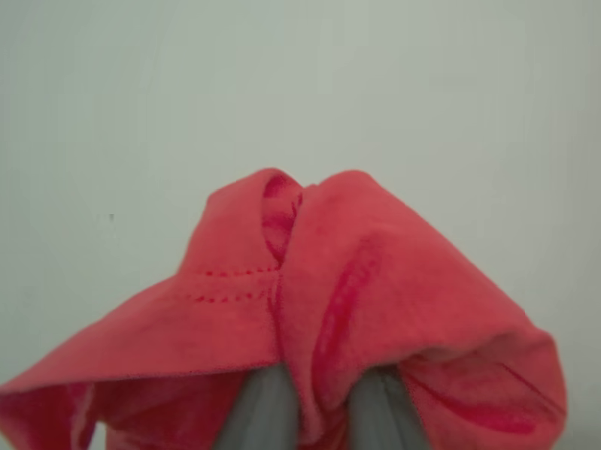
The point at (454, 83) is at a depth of seventeen inches.
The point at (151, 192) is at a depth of seventeen inches.
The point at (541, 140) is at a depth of nineteen inches.
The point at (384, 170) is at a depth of eighteen inches.
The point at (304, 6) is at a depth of sixteen inches.
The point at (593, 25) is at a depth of seventeen inches.
